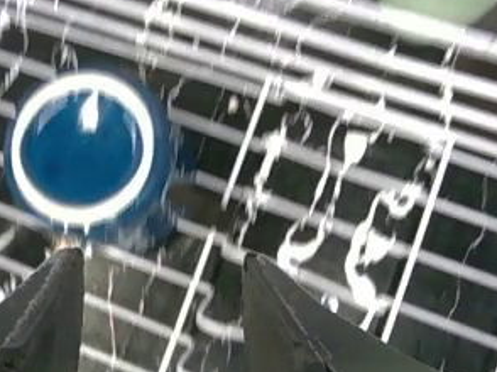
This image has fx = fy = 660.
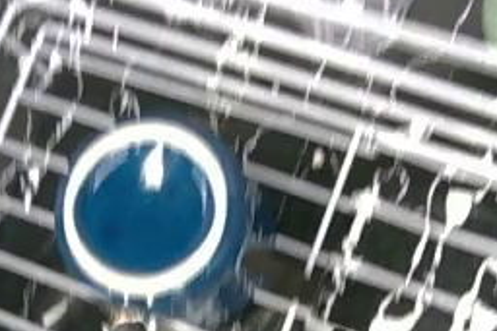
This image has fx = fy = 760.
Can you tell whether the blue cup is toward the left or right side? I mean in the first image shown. left
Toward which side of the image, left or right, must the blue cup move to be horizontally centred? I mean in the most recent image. right
